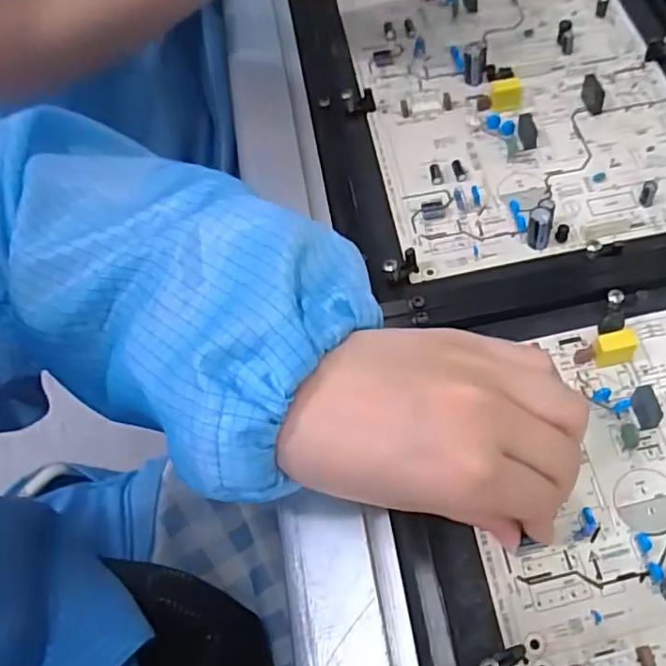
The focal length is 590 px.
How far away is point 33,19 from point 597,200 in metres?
0.368

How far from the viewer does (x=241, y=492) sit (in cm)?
21.8

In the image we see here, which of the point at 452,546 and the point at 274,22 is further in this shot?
the point at 274,22

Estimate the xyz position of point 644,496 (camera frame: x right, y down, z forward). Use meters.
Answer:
(0.141, 0.074, 0.238)

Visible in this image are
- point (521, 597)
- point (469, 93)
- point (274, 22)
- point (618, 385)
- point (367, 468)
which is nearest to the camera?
point (367, 468)

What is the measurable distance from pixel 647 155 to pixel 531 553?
0.259 meters

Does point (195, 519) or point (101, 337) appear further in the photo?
point (195, 519)

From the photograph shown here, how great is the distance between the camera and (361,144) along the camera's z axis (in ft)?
1.318

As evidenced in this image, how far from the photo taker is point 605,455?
25.3cm

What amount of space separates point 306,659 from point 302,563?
3.8 centimetres

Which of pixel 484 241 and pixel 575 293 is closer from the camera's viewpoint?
pixel 575 293

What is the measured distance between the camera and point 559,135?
1.211 ft

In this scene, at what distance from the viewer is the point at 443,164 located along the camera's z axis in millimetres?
368

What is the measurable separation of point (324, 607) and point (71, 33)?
0.396m

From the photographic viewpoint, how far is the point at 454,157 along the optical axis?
37.2 centimetres

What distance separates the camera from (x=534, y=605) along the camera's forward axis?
22.5 cm

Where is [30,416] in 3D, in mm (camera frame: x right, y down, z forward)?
(-156, 48, 353)

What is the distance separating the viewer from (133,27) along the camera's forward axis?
43.9 centimetres

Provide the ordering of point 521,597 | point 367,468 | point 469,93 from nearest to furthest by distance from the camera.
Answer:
point 367,468 → point 521,597 → point 469,93

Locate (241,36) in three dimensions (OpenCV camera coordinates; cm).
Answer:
(-5.5, -20.0, 45.1)

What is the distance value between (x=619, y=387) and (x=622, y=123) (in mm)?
192

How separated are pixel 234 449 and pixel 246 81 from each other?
1.090 feet

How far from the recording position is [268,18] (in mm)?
447
